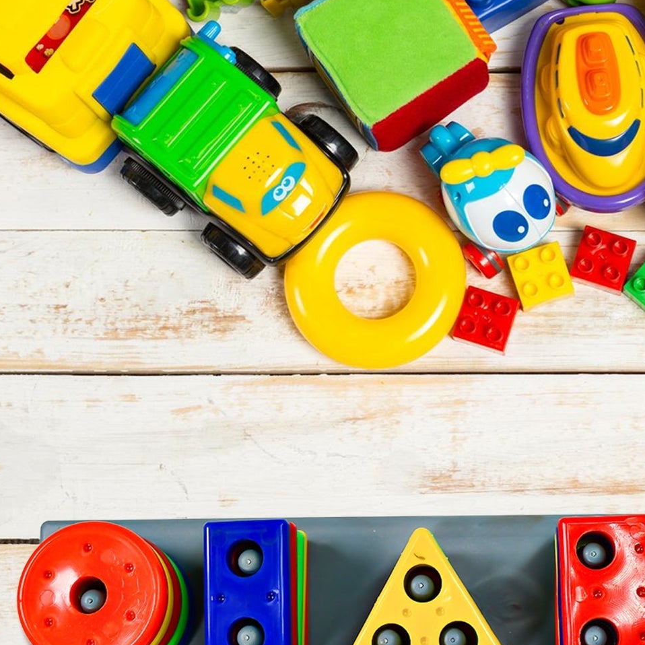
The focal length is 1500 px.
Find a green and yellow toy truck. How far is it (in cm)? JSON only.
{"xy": [233, 154], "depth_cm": 68.5}
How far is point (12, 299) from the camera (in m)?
0.733
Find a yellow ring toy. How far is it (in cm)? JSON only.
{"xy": [406, 321], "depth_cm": 70.5}
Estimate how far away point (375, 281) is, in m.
0.731
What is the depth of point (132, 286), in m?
0.732
